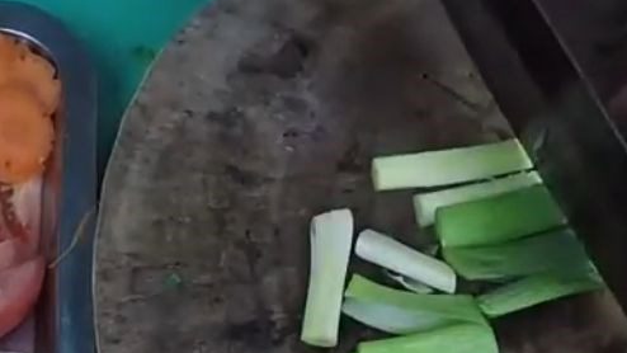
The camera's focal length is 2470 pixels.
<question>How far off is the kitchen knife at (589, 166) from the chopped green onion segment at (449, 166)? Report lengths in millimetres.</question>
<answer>approx. 75 mm</answer>
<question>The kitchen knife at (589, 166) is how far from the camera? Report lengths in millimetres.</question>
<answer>approx. 861 mm</answer>
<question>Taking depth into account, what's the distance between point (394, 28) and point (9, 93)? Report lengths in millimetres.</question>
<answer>approx. 155 mm</answer>
